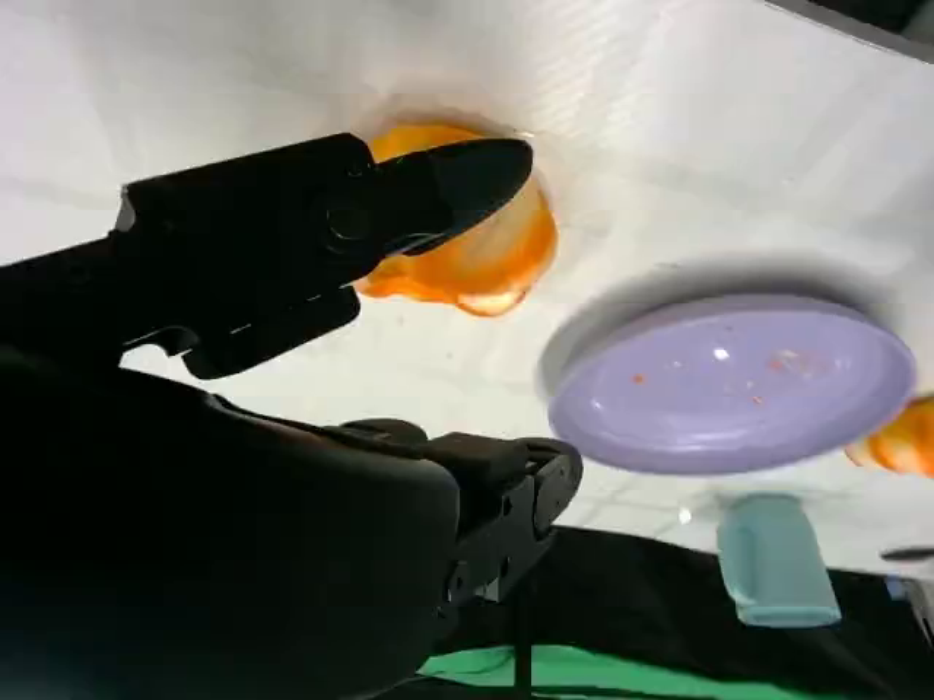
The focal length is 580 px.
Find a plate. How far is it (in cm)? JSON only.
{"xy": [727, 385], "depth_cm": 35.8}
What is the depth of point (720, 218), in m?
0.251
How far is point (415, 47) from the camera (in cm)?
19.4
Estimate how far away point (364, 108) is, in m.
0.212
